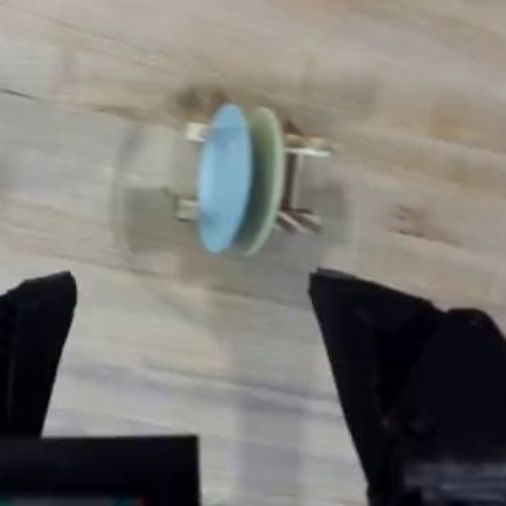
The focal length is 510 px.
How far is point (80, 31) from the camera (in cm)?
43.4
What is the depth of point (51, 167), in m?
0.455
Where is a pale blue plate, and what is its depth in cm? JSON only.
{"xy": [228, 167], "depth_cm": 38.0}
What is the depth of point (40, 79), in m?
0.439
